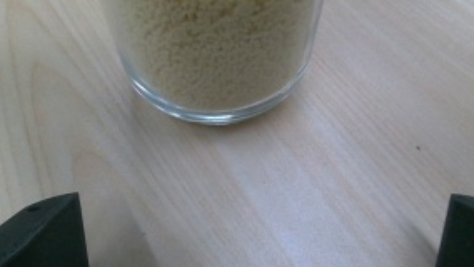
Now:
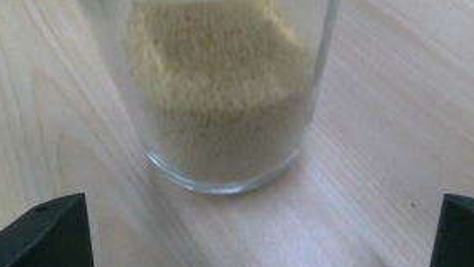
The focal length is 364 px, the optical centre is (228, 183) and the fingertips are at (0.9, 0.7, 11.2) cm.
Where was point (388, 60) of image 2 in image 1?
[395, 3]
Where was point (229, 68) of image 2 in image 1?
out of view
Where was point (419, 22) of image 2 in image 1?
out of view
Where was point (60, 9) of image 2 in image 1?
out of view
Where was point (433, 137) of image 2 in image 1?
[441, 81]
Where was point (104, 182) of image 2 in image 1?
[80, 112]
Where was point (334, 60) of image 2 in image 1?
out of view
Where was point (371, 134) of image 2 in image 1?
[375, 75]
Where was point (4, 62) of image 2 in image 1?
out of view
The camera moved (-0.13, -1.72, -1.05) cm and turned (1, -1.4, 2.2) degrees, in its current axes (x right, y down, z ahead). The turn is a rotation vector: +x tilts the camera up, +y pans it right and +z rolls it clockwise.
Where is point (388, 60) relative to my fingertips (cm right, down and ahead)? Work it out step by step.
In image 1: (395, 3)
Lens distortion: small
Without the rotation = (395, 3) rotated by (-1, 1.4, -2.2) degrees = (397, 2)
Shift in y = 2 - 60 = -58 px
Pixels from centre = 2 - 183 = -181 px
Depth = (focal length · move down - pixels from centre · move ahead) / shift = (364 · (-1.72) - (-181) · (-1.05)) / (-58) = (-626.08 - 190.05) / (-58) = -816.13 / (-58) = 14.1 cm
Right of the camera = (x - centre x) · depth / focal length = (388 - 228) · 14.1 / 364 = 6.2 cm
Down from the camera = (y - centre y) · depth / focal length = (60 - 183) · 14.1 / 364 = -4.8 cm
Offset = (right, down, depth) - fingertips = (6.2, -4.8, 14.1) - (0.9, 0.7, 11.2) = (5.3, -5.5, 2.9) cm
If I closed now, would that point be between the fingertips? no
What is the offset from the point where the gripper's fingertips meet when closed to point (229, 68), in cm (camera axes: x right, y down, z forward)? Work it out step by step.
In image 1: out of view, so can't triangulate
Depth by eye ≈ 8.6 cm
Right of the camera = (x - centre x) · depth / focal length = (229 - 228) · 8.6 / 364 = 0.0 cm
Down from the camera = (y - centre y) · depth / focal length = (68 - 183) · 8.6 / 364 = -2.7 cm
Offset = (right, down, depth) - fingertips = (0.0, -2.7, 8.6) - (0.9, 0.7, 11.2) = (-0.9, -3.4, -2.6) cm
If I closed now, would that point be between the fingertips? no
